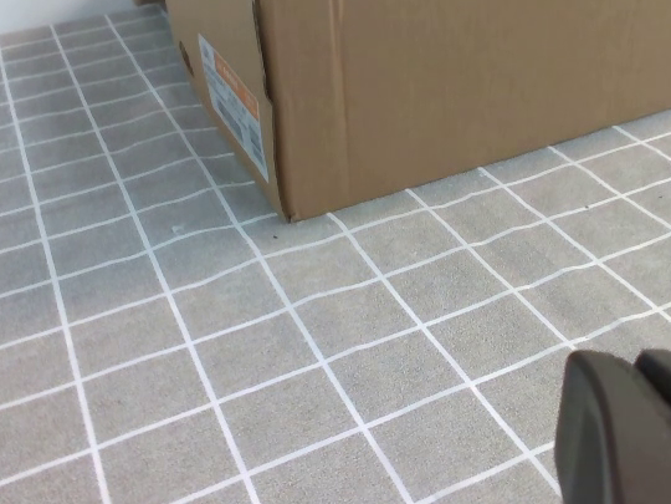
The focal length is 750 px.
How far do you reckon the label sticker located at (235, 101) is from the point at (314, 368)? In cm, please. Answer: 17.7 cm
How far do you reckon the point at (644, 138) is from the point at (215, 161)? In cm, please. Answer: 25.7 cm
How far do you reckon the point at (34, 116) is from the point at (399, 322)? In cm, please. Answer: 33.7 cm
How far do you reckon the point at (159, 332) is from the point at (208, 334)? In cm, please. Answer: 2.3 cm
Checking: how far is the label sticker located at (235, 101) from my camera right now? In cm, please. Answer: 42.5 cm
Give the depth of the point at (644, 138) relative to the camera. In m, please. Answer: 0.450 m
